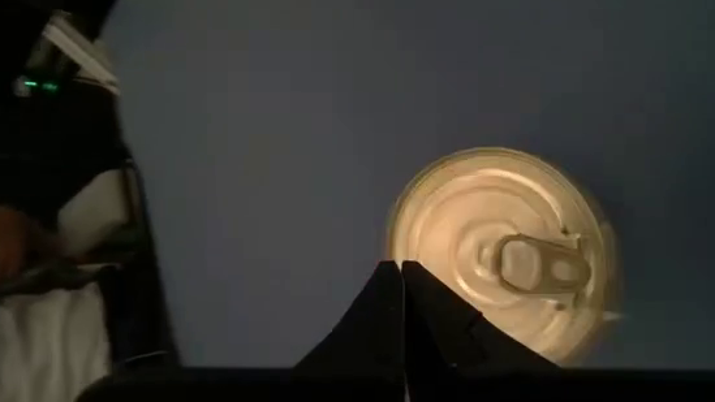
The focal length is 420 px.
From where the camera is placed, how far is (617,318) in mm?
171

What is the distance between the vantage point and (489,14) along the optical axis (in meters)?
0.207

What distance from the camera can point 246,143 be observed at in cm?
33.9

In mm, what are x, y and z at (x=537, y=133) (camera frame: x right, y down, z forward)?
(82, -31, 192)

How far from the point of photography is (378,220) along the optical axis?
0.827ft

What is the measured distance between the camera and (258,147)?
0.329 metres

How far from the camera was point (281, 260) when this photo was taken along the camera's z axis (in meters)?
0.311

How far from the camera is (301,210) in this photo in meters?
0.297

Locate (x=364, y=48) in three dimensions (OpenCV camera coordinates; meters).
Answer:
(0.004, -0.093, 0.259)

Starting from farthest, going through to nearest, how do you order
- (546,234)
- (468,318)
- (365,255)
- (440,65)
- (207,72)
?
(207,72), (365,255), (440,65), (546,234), (468,318)

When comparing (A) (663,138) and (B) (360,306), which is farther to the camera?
(A) (663,138)

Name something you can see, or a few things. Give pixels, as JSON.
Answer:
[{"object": "gold-topped tin", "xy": [498, 256]}]

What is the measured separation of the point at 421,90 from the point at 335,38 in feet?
0.258

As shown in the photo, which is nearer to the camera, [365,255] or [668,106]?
[668,106]

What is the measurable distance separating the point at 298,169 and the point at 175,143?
18.8 centimetres

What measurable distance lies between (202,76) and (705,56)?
0.358m

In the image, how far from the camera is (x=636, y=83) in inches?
6.58

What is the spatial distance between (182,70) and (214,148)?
0.097 meters
